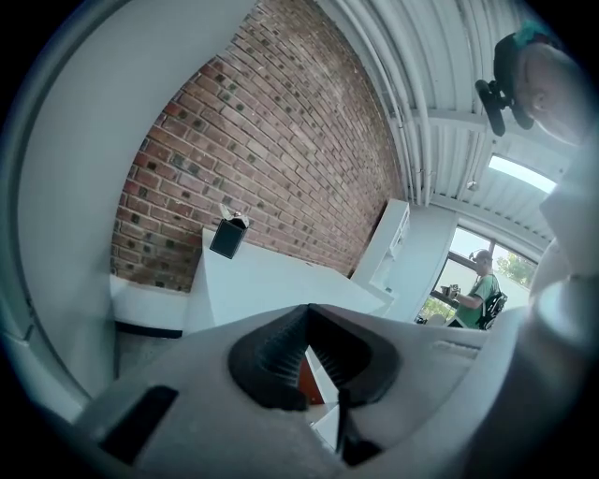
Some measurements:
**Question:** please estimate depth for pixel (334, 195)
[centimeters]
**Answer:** About 110.4 cm.

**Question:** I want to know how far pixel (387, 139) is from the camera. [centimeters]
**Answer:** About 135.5 cm.

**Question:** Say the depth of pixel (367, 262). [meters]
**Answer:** About 1.727 m.

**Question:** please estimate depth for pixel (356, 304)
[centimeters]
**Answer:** About 71.0 cm.

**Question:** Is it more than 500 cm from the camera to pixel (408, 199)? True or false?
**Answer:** False.

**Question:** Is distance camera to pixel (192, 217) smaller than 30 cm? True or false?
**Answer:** False.

